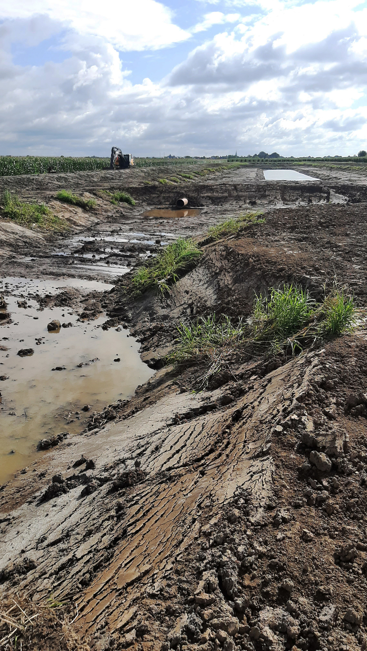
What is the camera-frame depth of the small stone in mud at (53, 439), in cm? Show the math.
Edge pixels: (37, 446), (69, 433)
Physical span across the view ~ 39.3 cm
Span in pixels = sqrt((69 - 37)**2 + (446 - 433)**2) = 35 px
Focal length ~ 390 px
Depth = focal length * physical span / span in pixels = 390 * 39.3 / 35 = 437.9 cm
